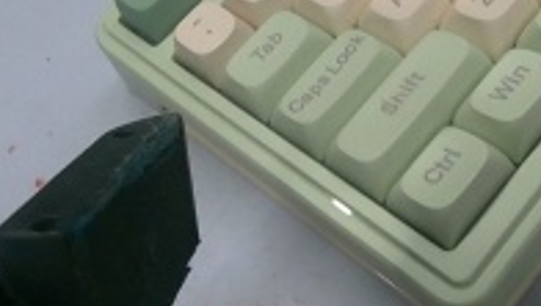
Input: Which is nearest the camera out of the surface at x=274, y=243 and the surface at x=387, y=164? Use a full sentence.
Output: Of the surface at x=274, y=243 and the surface at x=387, y=164, the shallower in depth is the surface at x=387, y=164.
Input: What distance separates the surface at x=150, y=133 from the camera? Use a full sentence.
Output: The distance between the lens and the surface at x=150, y=133 is 10 cm.
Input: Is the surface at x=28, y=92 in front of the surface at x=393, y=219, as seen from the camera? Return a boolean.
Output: false
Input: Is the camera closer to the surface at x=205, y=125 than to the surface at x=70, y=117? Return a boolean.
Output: true
